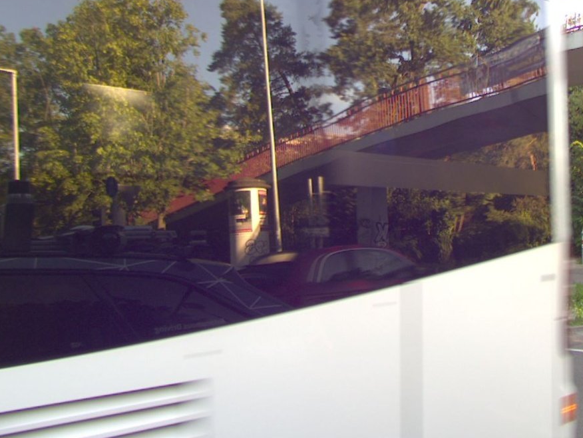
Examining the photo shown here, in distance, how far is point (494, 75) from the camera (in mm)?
18617

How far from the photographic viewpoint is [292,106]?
75.0 inches

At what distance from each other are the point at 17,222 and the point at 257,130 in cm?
64

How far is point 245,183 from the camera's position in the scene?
1741mm

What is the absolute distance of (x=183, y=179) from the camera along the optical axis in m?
1.64

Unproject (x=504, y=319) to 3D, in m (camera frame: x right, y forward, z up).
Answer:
(2.80, 8.49, -1.26)

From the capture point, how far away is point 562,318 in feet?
29.1

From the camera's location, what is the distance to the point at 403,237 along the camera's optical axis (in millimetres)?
2120

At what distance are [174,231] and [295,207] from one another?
38 centimetres

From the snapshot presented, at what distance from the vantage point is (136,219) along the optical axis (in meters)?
1.56

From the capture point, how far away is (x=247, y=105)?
5.84 ft

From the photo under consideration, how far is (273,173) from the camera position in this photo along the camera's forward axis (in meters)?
1.94

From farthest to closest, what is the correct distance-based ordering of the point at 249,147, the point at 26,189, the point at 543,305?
the point at 543,305, the point at 249,147, the point at 26,189

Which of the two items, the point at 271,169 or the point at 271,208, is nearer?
the point at 271,208

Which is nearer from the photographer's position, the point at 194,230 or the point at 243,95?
the point at 194,230

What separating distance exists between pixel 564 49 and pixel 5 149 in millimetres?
2331

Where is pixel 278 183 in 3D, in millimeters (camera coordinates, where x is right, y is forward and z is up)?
(-34, 1802, 93)

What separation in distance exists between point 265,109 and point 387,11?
0.49 m

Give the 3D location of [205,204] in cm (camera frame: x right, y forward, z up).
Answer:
(-22, 174, 4)

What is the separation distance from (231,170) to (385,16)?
0.76m

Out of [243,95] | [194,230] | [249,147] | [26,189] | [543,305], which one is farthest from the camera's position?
[543,305]

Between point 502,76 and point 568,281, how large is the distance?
740 centimetres

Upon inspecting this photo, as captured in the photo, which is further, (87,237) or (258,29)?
(258,29)
